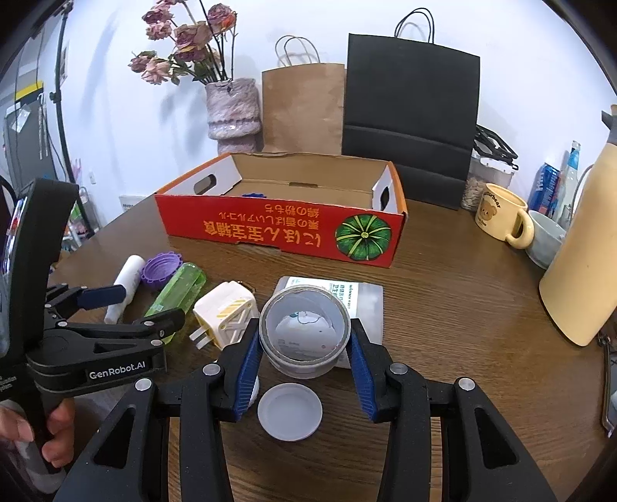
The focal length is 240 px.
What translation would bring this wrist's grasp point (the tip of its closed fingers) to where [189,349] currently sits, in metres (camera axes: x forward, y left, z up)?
(0.047, 0.101, -0.039)

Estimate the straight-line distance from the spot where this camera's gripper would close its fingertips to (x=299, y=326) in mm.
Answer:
25

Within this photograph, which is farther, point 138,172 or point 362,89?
point 138,172

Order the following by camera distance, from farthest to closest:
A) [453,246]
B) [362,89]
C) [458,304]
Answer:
[362,89], [453,246], [458,304]

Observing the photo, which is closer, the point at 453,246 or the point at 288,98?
the point at 453,246

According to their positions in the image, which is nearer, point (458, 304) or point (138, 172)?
point (458, 304)

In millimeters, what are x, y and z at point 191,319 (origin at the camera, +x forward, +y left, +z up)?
(201, 108, -54)

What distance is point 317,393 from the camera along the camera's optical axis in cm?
15.2

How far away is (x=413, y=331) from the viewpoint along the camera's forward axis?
192 millimetres

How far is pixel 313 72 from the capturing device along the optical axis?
0.38 metres

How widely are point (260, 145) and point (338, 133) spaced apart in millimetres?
229

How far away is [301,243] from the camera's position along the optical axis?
26.6 cm

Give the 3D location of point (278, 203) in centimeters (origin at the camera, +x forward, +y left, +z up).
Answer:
(23.8, 2.8, 6.0)

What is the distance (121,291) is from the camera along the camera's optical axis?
0.598 ft

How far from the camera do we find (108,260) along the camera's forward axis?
0.898ft

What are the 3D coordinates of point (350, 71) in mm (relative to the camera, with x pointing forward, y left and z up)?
(323, -83, 347)

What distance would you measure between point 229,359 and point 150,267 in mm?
218

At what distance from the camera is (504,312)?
0.646ft

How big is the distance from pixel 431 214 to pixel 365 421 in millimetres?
358

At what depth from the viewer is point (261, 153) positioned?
0.43 meters

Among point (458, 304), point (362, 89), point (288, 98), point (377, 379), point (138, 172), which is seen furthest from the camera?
point (138, 172)

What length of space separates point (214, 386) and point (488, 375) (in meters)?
0.22

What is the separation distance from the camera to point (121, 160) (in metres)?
0.79

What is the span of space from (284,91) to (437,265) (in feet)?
1.54

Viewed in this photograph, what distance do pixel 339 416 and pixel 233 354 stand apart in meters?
0.10

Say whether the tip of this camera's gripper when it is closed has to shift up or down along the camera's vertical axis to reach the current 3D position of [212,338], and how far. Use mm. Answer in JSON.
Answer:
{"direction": "down", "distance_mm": 23}

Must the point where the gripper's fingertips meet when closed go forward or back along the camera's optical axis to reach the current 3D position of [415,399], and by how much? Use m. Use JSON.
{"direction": "back", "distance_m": 0.071}
